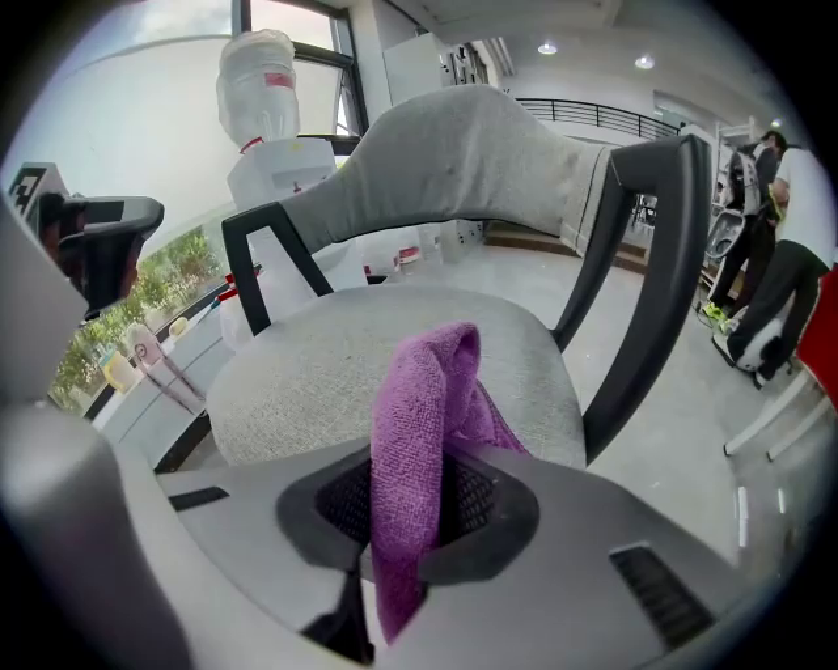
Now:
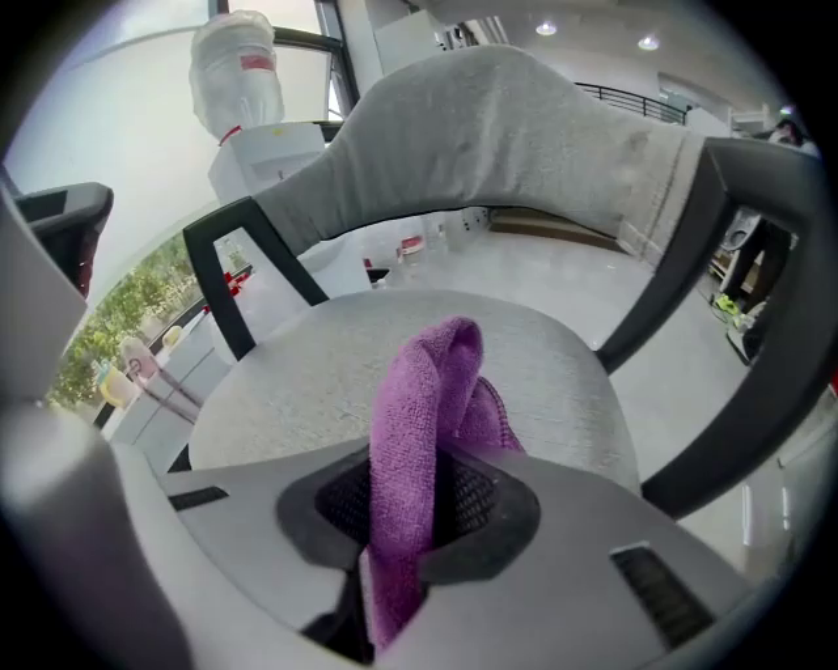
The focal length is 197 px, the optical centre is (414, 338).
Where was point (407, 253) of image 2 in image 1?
[404, 262]
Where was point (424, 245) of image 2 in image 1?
[420, 255]
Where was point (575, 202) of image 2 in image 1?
[531, 212]
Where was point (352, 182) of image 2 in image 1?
[360, 196]
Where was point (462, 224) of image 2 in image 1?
[457, 237]
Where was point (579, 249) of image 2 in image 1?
[568, 261]
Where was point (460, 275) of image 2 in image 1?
[453, 284]
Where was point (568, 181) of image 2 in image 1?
[525, 196]
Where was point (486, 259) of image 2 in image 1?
[479, 270]
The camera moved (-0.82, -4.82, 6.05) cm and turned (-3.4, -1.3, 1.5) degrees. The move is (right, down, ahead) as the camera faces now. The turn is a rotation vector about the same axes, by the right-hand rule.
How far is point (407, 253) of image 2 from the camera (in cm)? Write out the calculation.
Same point in image 1: (404, 262)
Lens distortion: small
Corrected for the turn = (404, 262) rotated by (3.4, 1.3, -1.5) degrees = (406, 249)
Disparity in y = 249 - 253 = -4 px, too small to triangulate
Depth by eye ~ 117.8 cm
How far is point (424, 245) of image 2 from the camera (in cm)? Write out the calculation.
Same point in image 1: (420, 255)
Lens distortion: small
Corrected for the turn = (420, 255) rotated by (3.4, 1.3, -1.5) degrees = (422, 241)
Disparity in y = 241 - 245 = -4 px, too small to triangulate
Depth by eye ~ 123.6 cm
